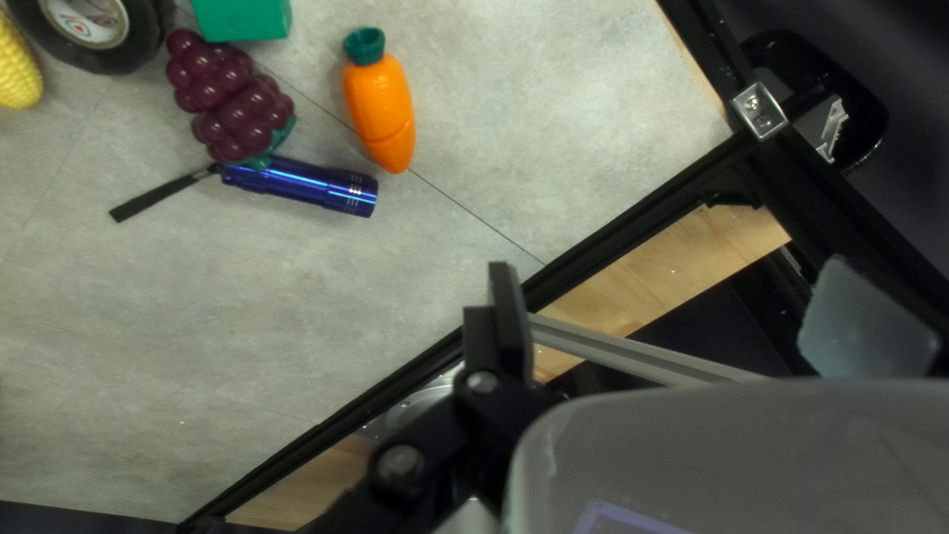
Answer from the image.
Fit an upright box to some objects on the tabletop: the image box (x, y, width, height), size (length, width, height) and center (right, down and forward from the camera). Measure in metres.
1. orange toy carrot: [343, 28, 72, 146], [0.073, 0.031, 0.032], [-0.049, -0.089, 0.285] m

